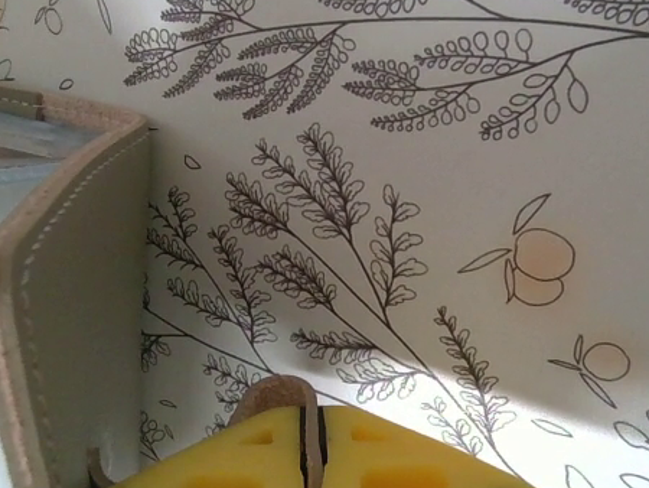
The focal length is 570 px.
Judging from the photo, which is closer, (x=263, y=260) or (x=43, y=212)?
(x=43, y=212)

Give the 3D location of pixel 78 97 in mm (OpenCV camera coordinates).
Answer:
(-54, -32, 121)

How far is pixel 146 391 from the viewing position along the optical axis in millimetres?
138

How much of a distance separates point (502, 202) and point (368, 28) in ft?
0.120

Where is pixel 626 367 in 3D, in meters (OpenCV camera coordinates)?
(0.049, 0.020, 0.093)

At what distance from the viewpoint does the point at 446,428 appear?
109 mm

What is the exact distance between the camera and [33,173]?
0.300ft

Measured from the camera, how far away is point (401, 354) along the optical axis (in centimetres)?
10.8

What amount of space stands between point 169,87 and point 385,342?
0.066m

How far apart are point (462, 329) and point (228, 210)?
0.051m

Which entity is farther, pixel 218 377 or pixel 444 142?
pixel 218 377

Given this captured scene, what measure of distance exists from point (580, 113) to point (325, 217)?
0.046 metres

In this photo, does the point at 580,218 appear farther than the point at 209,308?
No

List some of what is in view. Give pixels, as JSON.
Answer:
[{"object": "card holder", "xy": [77, 309]}]

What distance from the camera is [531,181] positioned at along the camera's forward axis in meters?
0.091

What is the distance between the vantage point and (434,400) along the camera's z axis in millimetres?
108

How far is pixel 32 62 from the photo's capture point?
0.404ft

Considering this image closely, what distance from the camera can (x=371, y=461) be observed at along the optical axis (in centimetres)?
7.3
